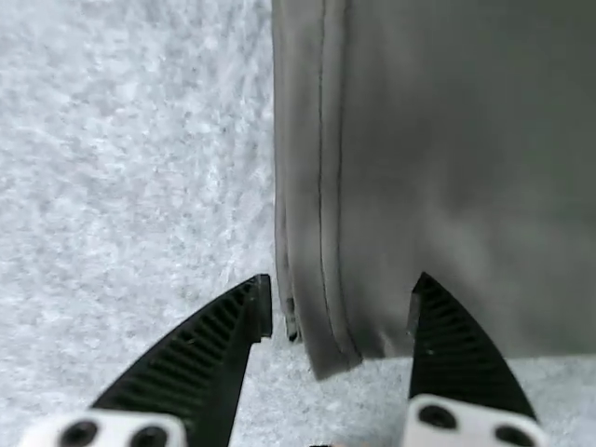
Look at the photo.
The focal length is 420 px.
Relative to the camera, pixel (422, 33) sits at a depth of 12.4 cm.
In camera coordinates, pixel (301, 25) has a depth of 12.1 cm.
The depth of pixel (158, 192) is 14.8 cm.
The olive shirt at (447, 140) lies at a distance from pixel (301, 25) of about 6.1 cm.
The olive shirt at (447, 140) appears at a camera distance of 14.2 cm.
The Euclidean distance from pixel (313, 331) to pixel (158, 192) measures 8.1 cm.
Along the camera's viewing axis, pixel (313, 331) is 17.1 cm out.
